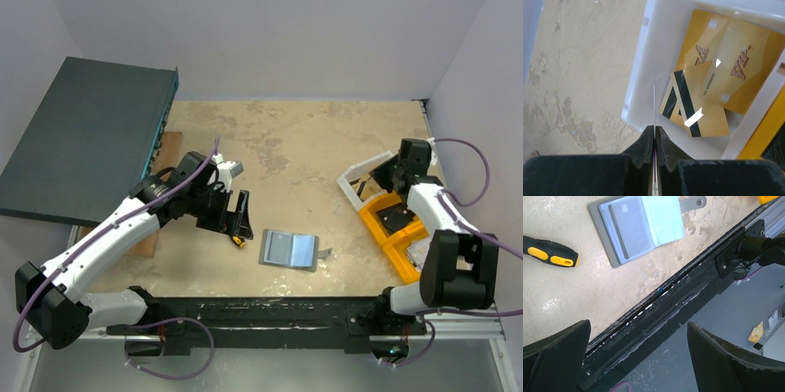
**Question:** Measure the gap from the fingertips to the black-and-yellow screwdriver at x=533, y=246. A rough figure will do. Don't use digits.
**Answer:** Seventeen centimetres

